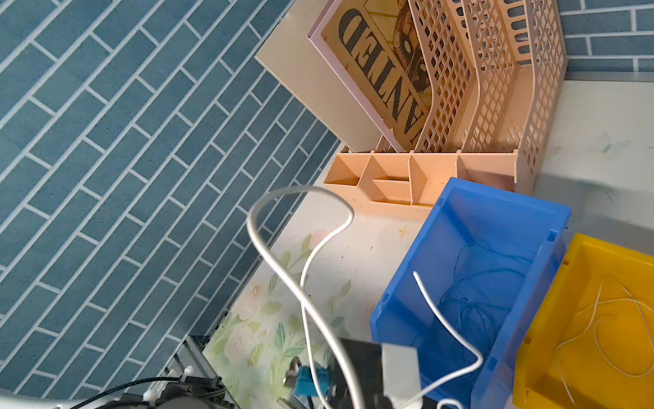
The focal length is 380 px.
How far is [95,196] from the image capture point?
66.3 cm

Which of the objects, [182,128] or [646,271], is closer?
[646,271]

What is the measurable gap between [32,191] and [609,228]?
0.816 meters

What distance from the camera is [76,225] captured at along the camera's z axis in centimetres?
65.6

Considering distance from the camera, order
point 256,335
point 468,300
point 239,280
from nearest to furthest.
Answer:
point 468,300
point 256,335
point 239,280

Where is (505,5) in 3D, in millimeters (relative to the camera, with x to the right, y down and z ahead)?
(290, -300, 585)

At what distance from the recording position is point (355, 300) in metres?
0.619

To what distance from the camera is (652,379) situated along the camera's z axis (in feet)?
1.167

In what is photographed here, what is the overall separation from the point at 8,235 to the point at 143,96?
0.911 feet

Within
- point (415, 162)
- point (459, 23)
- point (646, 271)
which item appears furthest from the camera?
point (459, 23)

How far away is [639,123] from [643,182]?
0.309 feet

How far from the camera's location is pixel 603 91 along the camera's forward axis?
0.548 m

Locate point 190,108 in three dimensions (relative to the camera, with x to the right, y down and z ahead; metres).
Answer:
(-0.248, -0.166, 0.721)

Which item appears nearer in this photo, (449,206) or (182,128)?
(449,206)

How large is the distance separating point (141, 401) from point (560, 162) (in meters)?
0.568

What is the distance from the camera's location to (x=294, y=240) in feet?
2.576

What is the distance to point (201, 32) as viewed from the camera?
69.9 cm

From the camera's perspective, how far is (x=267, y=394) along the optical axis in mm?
627

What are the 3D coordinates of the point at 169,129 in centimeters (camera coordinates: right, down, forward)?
(-28.1, -12.6, 70.6)

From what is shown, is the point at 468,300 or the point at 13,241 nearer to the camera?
the point at 468,300

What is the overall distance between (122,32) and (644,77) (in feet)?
2.672

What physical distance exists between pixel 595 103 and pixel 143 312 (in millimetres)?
858

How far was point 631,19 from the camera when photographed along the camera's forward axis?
50.0 centimetres
